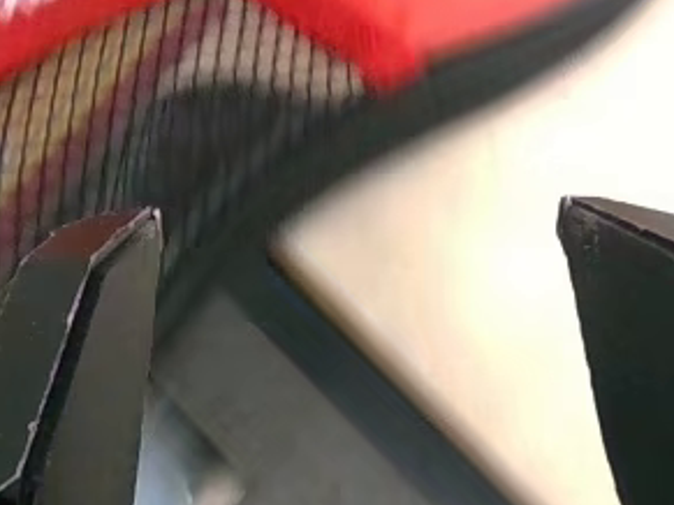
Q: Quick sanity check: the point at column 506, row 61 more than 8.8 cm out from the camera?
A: Yes
